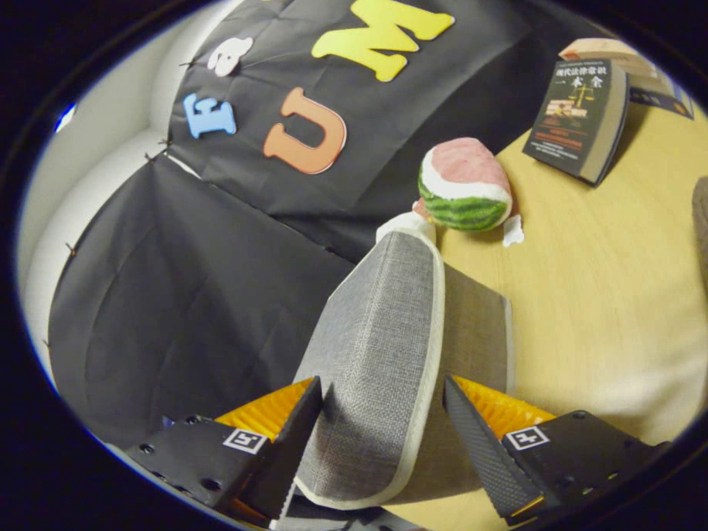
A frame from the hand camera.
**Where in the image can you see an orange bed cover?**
I can't answer that: there isn't an orange bed cover in the photo.

**Point to the plush watermelon slice, then give the depth in cm.**
column 465, row 185, 31.3 centimeters

**How big is the depth gap between the spot at column 357, row 227 and the spot at column 378, row 365?**
approximately 85.2 centimeters

